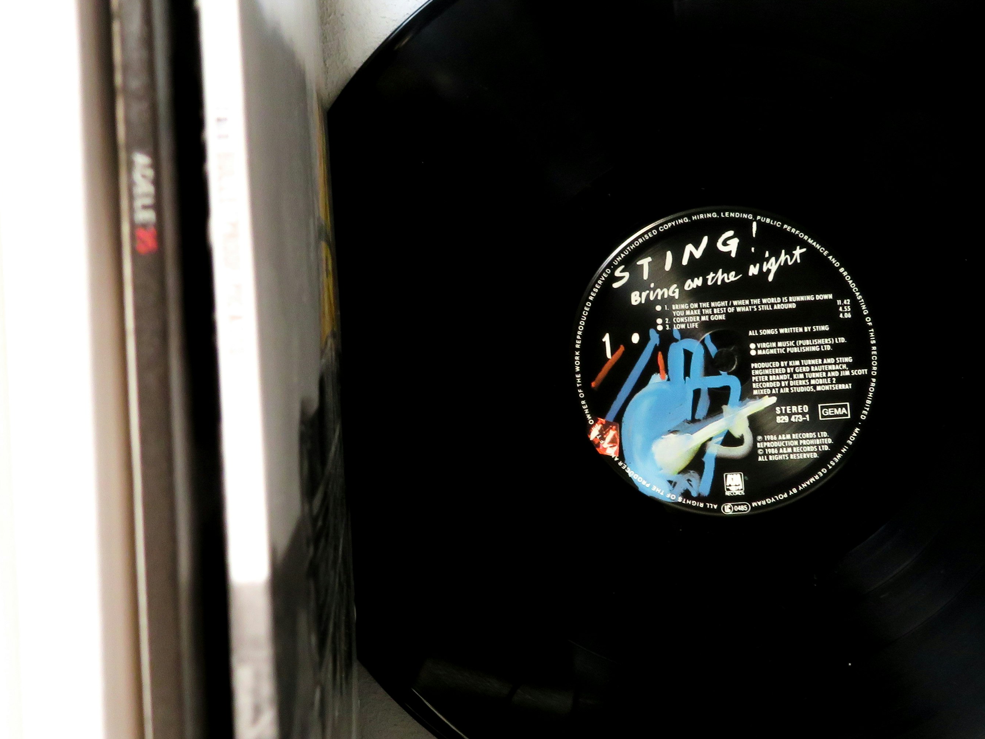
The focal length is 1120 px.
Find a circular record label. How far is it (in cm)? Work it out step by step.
Pixel: (724, 361)
Endpoints: (636, 235), (812, 487)
Apparent span = sqrt((812 - 636)^2 + (487 - 235)^2) = 307 px
Real span ≈ 10.1 cm
Distance from the camera = focal length * real span / apparent span = 1120 * 10.1 / 307 = 36.8 cm
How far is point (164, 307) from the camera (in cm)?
17.3
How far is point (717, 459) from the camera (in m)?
0.370
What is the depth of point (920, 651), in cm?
34.9
